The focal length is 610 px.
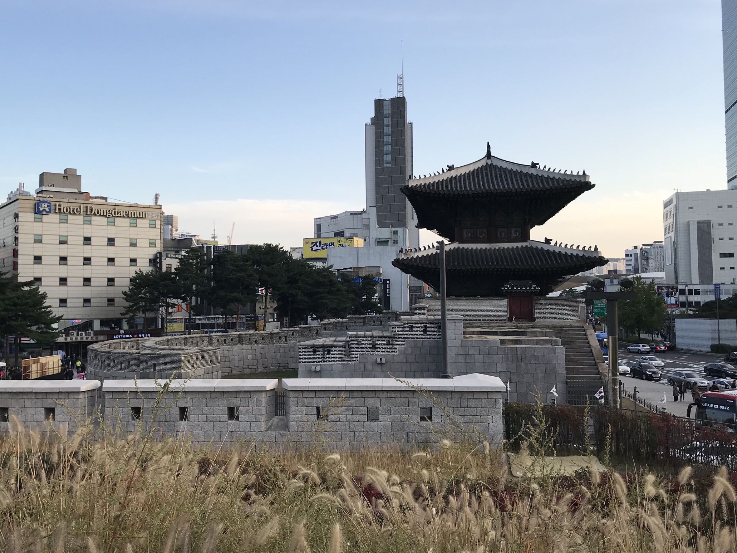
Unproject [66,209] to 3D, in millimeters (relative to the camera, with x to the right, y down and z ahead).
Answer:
(-25409, -5636, 50405)

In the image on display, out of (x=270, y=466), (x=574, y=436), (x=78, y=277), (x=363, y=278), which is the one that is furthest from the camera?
(x=363, y=278)

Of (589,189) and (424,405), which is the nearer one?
(424,405)

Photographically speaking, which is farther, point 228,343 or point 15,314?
point 15,314

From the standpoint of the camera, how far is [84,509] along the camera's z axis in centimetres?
436

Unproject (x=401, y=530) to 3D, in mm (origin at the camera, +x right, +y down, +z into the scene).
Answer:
(231, 1791, 4368)

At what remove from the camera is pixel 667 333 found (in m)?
75.8

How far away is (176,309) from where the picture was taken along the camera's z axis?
5820cm

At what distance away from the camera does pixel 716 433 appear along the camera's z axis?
467 inches

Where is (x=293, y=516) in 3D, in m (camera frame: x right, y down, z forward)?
(-0.58, 1.86, 4.76)

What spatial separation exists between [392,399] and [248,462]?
3337 millimetres

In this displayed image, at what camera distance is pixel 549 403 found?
54.4ft

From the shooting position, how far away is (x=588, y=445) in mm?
7659

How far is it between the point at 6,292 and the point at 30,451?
31.2 meters

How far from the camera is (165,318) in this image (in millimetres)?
51410

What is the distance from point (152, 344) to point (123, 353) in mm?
4113

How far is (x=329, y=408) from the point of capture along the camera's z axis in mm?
9098

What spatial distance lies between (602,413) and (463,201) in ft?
44.3

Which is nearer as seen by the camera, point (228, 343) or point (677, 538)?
point (677, 538)

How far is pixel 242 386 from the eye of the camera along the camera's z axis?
10.9m

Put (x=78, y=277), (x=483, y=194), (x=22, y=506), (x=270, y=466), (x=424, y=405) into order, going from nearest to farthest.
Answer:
1. (x=22, y=506)
2. (x=270, y=466)
3. (x=424, y=405)
4. (x=483, y=194)
5. (x=78, y=277)

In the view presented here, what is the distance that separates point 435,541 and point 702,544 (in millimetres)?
1663

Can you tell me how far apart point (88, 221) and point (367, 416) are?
47270mm
